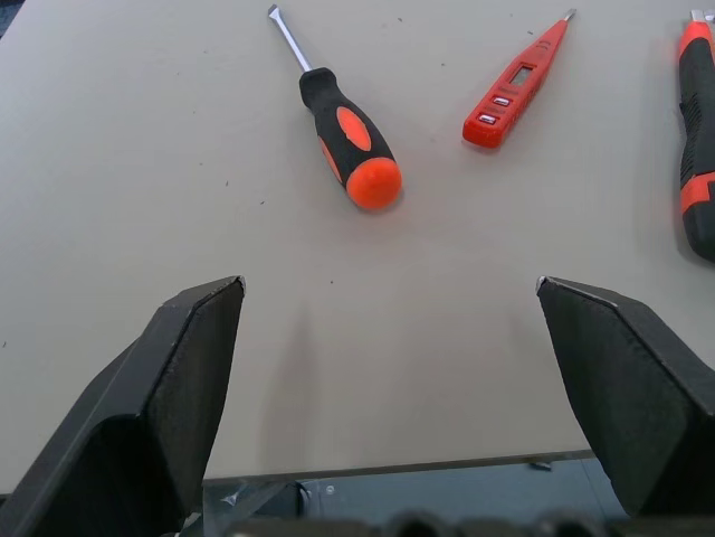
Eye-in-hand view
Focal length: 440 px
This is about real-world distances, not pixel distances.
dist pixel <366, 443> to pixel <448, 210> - 9.2 cm
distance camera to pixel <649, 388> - 6.4 cm
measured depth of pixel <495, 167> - 18.3 cm
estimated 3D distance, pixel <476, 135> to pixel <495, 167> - 1.6 cm
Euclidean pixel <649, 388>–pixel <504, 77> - 16.5 cm
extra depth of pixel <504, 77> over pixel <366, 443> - 5.8 cm
